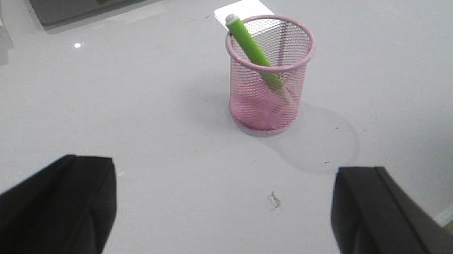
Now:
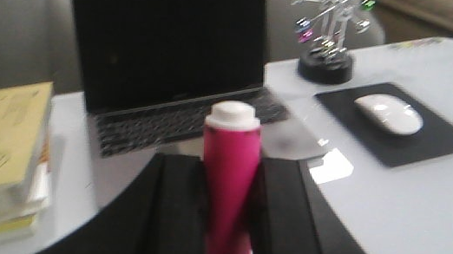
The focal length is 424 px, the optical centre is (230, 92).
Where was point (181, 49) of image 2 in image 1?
out of view
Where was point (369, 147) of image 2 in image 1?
out of view
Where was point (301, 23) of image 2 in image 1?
out of view
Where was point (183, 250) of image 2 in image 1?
on the gripper
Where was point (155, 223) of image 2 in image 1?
on the gripper
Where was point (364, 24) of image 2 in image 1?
out of view
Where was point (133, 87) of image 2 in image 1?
out of view
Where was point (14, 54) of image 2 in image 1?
out of view
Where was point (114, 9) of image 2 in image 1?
out of view
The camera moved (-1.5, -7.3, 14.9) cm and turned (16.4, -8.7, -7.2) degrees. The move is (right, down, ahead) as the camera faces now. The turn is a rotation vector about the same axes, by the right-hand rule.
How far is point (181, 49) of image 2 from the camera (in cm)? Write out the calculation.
Match in image 1: out of view, so can't triangulate
Depth ≈ 67.0 cm
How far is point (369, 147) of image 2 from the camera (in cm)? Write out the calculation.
Match in image 1: out of view, so can't triangulate
Depth ≈ 60.2 cm
